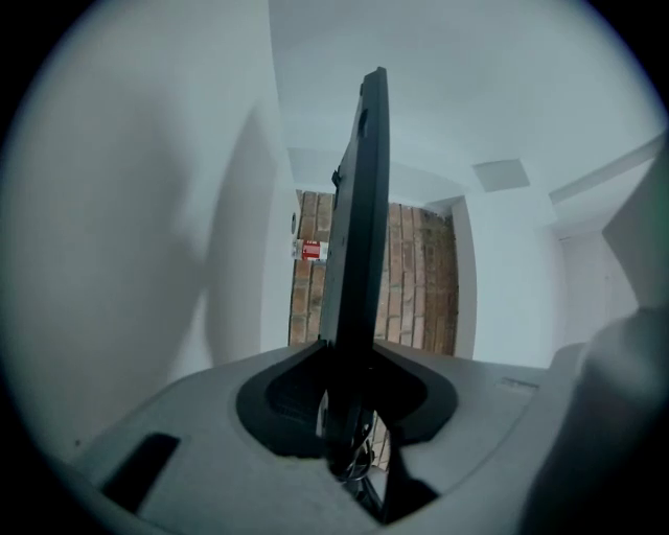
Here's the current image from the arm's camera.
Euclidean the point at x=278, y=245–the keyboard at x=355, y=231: 315 millimetres.
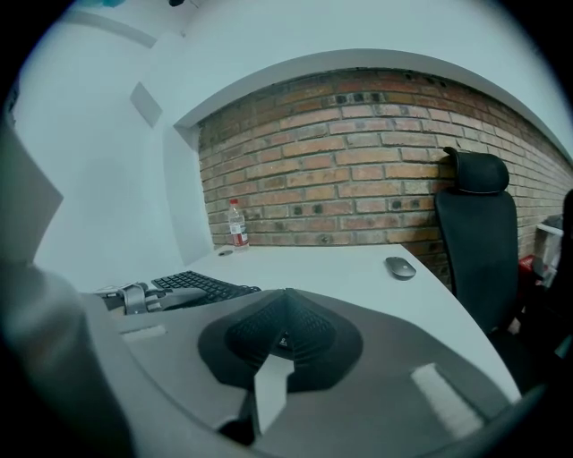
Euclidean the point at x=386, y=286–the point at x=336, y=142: 483 millimetres.
